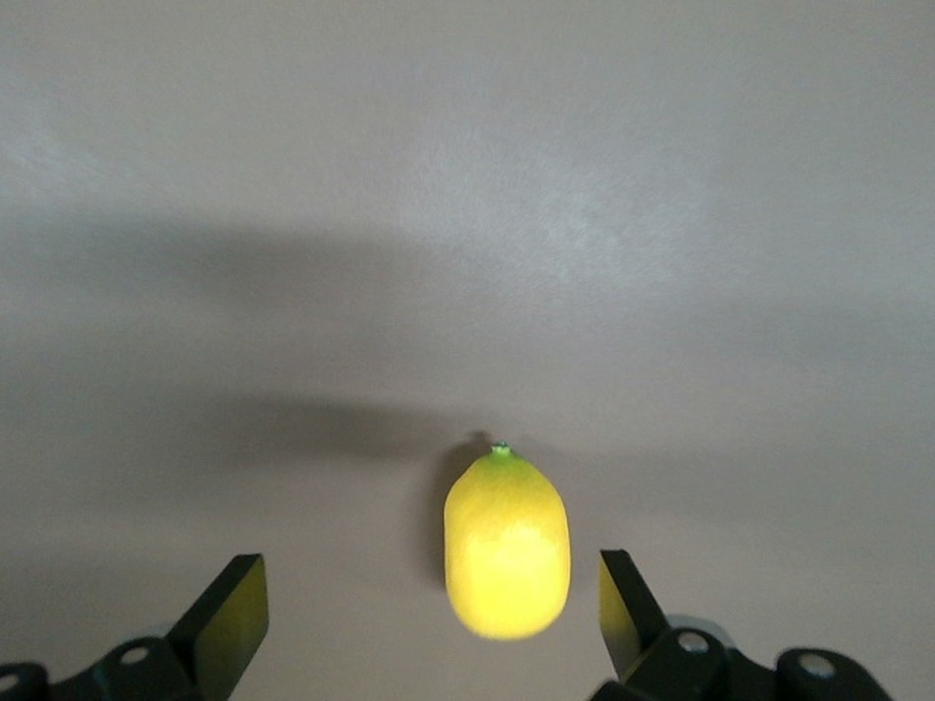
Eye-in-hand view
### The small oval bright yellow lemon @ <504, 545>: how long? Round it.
8 cm

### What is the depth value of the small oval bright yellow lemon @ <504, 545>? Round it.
24 cm

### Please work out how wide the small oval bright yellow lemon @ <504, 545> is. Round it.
5 cm

